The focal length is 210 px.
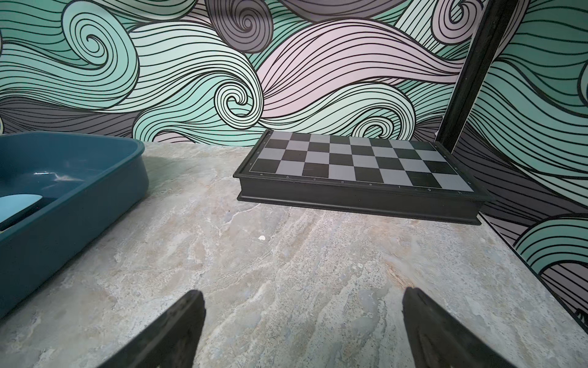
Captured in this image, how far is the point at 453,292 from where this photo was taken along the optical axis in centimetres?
20.6

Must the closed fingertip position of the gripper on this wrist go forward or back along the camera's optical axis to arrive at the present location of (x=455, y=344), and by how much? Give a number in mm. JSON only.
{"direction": "back", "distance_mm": 29}

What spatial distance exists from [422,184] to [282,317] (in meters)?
0.24

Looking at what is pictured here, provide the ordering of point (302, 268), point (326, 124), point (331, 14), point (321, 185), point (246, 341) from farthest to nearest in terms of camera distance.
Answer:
point (326, 124) → point (331, 14) → point (321, 185) → point (302, 268) → point (246, 341)

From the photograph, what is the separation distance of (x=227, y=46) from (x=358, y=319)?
0.48 meters

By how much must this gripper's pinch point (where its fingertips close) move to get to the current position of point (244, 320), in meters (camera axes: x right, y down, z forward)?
(-0.047, 0.062, 0.086)

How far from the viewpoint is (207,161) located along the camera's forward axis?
1.335ft

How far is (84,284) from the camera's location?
20.4 centimetres

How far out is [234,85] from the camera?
0.45 metres

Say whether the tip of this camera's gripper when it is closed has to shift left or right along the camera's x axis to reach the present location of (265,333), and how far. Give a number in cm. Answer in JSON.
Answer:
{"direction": "left", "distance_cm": 2.8}

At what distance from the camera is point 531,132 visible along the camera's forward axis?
0.29 meters

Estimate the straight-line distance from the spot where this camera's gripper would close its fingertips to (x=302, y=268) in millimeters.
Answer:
133

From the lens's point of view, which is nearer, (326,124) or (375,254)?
(375,254)

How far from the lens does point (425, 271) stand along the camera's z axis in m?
0.22

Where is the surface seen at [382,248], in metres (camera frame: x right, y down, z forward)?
(0.101, 0.074, 0.249)

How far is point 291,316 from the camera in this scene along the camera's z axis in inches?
7.28

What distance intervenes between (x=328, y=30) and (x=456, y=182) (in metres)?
0.34

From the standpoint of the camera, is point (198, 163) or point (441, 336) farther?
point (198, 163)

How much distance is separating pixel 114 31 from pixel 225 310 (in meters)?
0.53

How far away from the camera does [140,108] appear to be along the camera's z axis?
1.554 feet

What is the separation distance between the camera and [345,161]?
339 millimetres

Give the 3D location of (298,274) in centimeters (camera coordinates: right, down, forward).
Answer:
(0.0, 9.0, 21.8)

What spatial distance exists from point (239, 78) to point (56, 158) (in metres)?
0.33

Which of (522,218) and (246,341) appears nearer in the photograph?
(246,341)

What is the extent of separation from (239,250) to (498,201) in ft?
1.35

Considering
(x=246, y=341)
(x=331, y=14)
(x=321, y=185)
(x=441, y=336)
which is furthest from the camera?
(x=331, y=14)

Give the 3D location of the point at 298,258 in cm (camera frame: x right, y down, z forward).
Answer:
(0.1, 8.0, 23.4)
